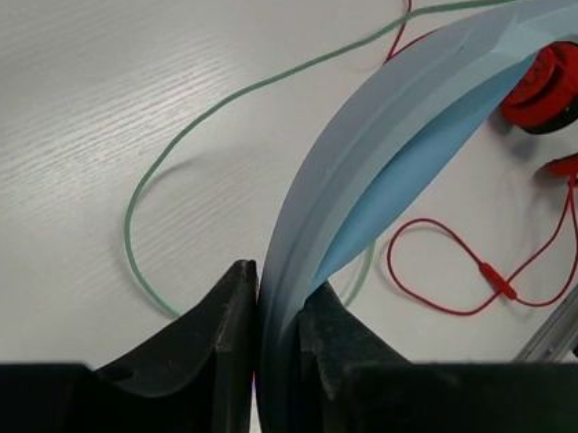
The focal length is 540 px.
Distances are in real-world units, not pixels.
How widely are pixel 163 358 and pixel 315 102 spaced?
383mm

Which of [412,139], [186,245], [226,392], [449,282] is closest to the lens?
[226,392]

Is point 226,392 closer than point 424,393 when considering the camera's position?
No

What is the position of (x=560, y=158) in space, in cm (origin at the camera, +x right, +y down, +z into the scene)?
(26.3, -5.6, 51.2)

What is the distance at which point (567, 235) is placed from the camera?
542 mm

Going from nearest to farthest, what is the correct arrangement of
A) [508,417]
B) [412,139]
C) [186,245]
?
[508,417] → [412,139] → [186,245]

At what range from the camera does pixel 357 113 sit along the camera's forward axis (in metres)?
0.12

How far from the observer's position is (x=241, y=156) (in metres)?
0.41

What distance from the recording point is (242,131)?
411 mm

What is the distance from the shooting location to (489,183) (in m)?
0.51

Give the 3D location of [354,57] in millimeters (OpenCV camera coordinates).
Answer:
(58, -140, 472)

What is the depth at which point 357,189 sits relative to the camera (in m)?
0.11

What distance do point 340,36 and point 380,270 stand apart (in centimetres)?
20.6

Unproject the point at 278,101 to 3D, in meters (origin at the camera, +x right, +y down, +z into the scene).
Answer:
(-0.008, -0.092, 0.430)

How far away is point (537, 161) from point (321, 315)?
0.51 m

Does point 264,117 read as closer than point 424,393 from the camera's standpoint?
No

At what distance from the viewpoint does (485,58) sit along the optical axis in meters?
0.11

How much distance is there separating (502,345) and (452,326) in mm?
60

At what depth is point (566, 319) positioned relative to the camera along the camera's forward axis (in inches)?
20.29

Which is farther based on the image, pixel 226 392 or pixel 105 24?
pixel 105 24

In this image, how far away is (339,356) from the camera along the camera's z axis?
3.24 inches

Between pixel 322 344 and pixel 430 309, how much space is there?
38.6 cm

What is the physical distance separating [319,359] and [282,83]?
0.38 metres
